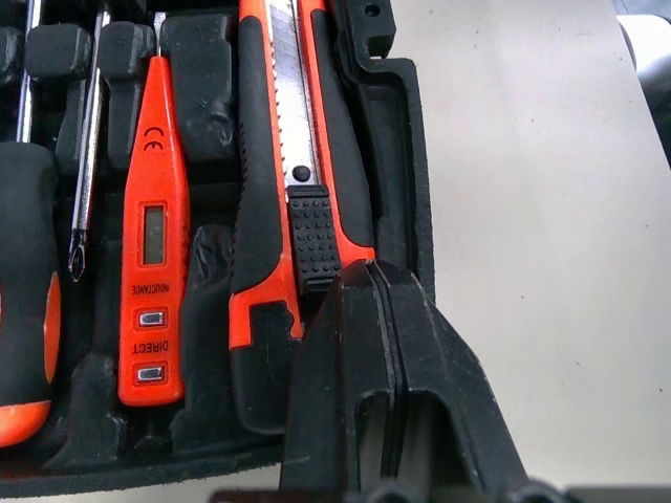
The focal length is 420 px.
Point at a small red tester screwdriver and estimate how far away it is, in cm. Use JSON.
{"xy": [153, 252], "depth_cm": 10.9}
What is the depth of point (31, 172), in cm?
10.9
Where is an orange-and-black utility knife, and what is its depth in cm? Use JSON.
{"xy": [299, 199], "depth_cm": 10.7}
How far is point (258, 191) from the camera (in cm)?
10.7
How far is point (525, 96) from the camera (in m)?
0.14
